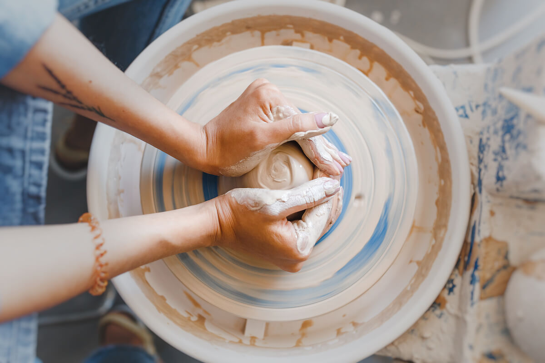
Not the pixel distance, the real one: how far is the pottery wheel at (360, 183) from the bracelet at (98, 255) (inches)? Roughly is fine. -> 11 inches
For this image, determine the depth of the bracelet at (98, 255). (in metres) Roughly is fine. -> 0.32 metres
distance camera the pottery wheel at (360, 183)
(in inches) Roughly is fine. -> 18 inches
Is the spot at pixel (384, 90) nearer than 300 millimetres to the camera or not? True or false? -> false
